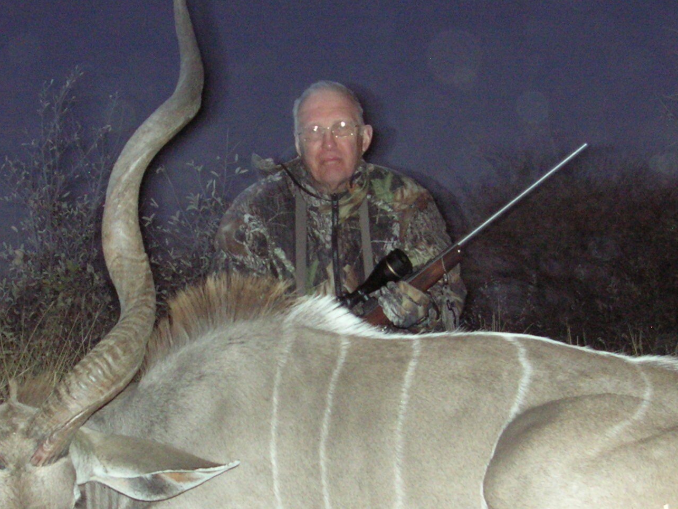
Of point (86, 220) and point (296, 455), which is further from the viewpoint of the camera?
point (86, 220)

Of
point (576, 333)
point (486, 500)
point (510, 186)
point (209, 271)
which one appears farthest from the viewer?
point (510, 186)

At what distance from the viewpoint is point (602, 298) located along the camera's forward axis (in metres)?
10.0

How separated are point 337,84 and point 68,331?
6.36 feet

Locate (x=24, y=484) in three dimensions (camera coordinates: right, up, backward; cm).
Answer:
(-74, -54, -212)

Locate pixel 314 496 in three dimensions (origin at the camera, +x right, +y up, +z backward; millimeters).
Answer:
(-69, -669, -2517)

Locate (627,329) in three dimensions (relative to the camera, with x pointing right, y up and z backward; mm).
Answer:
(2932, -762, -9367)

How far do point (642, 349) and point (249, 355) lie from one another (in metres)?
5.45

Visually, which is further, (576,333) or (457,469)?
(576,333)

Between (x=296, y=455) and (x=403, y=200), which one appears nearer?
(x=296, y=455)

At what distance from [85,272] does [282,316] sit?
314 centimetres

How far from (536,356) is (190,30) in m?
1.32

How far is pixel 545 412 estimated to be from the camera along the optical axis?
235cm

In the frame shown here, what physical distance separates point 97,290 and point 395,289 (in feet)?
7.72

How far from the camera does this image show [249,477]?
8.37ft

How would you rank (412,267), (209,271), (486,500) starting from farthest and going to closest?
(209,271) → (412,267) → (486,500)

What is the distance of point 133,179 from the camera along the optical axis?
7.95 feet

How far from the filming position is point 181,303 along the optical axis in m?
2.86

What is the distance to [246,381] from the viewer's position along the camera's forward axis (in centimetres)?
267

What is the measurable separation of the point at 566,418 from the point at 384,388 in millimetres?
524

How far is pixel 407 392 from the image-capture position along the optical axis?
254cm

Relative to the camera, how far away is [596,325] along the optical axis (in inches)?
381

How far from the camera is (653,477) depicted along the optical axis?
7.21ft
